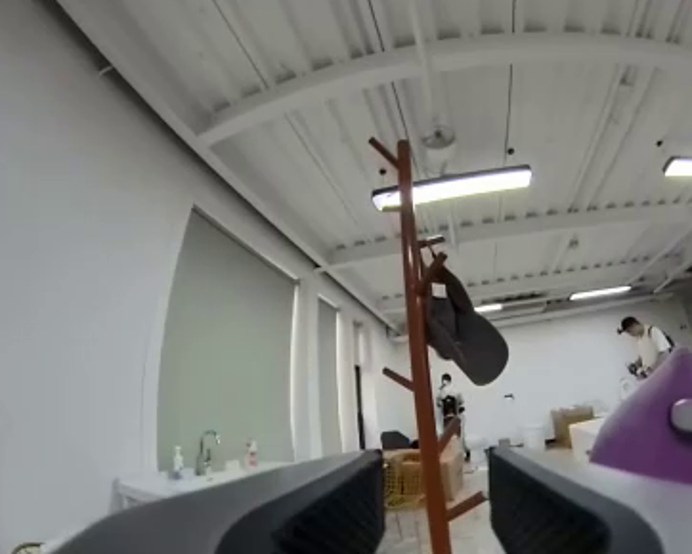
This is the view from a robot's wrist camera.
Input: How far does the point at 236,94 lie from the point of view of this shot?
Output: 1.68 metres
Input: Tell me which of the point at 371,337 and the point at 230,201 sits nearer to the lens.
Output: the point at 230,201
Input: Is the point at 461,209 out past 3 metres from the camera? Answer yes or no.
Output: no
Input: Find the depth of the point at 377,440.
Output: 3.62 metres
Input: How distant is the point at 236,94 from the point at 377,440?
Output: 4.01 metres
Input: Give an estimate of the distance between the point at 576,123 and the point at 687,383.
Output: 2.25 metres
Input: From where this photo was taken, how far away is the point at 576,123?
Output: 1.49 metres
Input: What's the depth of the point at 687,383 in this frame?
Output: 0.11 metres
